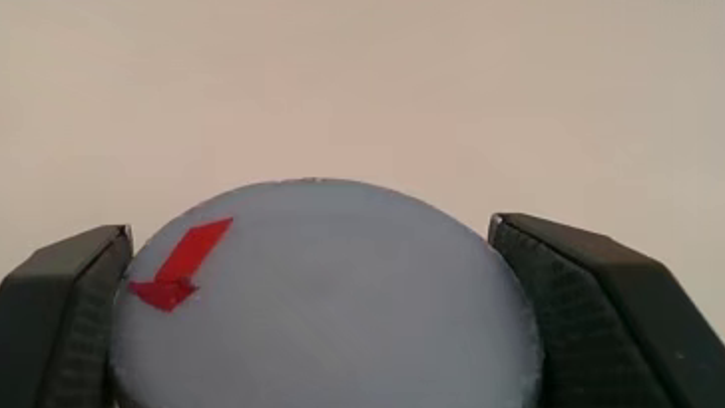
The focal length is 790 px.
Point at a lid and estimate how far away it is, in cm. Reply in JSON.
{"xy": [325, 351], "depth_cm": 7.8}
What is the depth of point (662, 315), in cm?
6.9
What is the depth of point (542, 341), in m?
0.082
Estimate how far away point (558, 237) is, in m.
0.086
